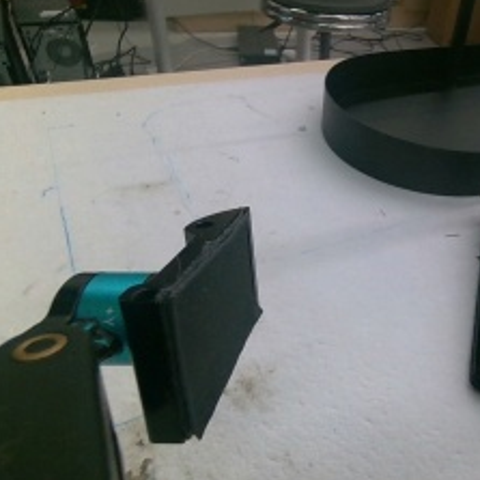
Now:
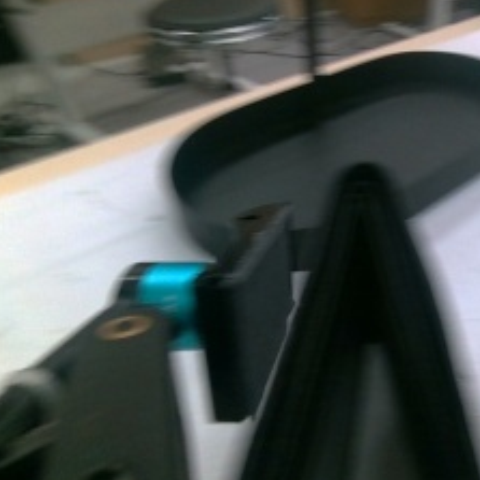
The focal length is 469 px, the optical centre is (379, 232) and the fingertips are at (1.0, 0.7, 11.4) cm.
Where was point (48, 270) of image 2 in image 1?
[209, 146]
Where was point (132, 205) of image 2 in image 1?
[277, 115]
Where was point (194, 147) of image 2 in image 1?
[344, 74]
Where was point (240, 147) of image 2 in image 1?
[376, 89]
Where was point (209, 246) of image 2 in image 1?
[349, 161]
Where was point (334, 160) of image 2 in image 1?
[459, 117]
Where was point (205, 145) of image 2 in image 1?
[356, 74]
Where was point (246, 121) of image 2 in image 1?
[388, 67]
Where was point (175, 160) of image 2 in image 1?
[327, 80]
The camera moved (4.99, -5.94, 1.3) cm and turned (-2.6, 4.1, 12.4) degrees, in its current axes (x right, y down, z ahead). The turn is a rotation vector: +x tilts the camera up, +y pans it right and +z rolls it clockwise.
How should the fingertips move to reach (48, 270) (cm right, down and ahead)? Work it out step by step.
In image 1: (209, 146)
Lens distortion: small
With the camera's turn undone = (209, 146) rotated by (2.6, -4.1, -12.4) degrees = (151, 165)
Shift in y = 165 - 270 = -105 px
Pixels from centre = 165 - 232 = -67 px
Depth = (focal length * move down - pixels from centre * move ahead) / shift = (469 * (-5.94) - (-67) * 1.3) / (-105) = (-2785.86 - (-87.1)) / (-105) = -2698.76 / (-105) = 25.7 cm
Right of the camera ~ -18.3 cm
Down from the camera ~ 2.1 cm
Offset = (right, down, depth) - fingertips = (-18.3, 2.1, 25.7) - (1.0, 0.7, 11.4) = (-19.3, 1.4, 14.3) cm
Between the fingers? no
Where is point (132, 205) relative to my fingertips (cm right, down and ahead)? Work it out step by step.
In image 1: (277, 115)
Lens distortion: small
With the camera's turn undone = (277, 115) rotated by (2.6, -4.1, -12.4) degrees = (214, 119)
Shift in y = 119 - 205 = -86 px
Pixels from centre = 119 - 232 = -113 px
Depth = (focal length * move down - pixels from centre * move ahead) / shift = (469 * (-5.94) - (-113) * 1.3) / (-86) = (-2785.86 - (-146.9)) / (-86) = -2638.96 / (-86) = 30.7 cm
Right of the camera = (x - centre x) * depth / focal length = (132 - 379) * 30.7 / 469 = -16.2 cm
Down from the camera = (y - centre y) * depth / focal length = (205 - 232) * 30.7 / 469 = -1.8 cm
Offset = (right, down, depth) - fingertips = (-16.2, -1.8, 30.7) - (1.0, 0.7, 11.4) = (-17.2, -2.5, 19.3) cm
Between the fingers? no
